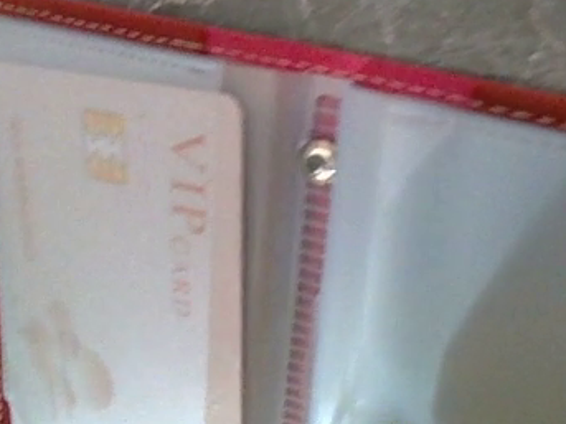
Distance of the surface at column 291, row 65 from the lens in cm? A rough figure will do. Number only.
10
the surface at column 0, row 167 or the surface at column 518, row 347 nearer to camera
surface at column 518, row 347
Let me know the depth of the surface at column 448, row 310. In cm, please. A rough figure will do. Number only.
9
